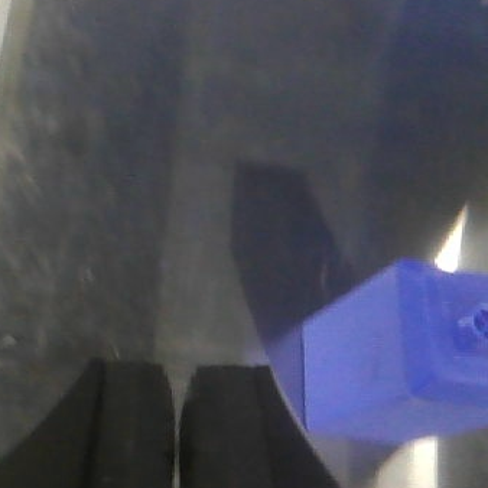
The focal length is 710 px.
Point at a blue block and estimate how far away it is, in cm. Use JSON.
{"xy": [417, 354], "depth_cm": 20.9}
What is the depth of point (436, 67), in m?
0.37
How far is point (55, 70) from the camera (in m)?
0.31
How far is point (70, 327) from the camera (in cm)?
25.9
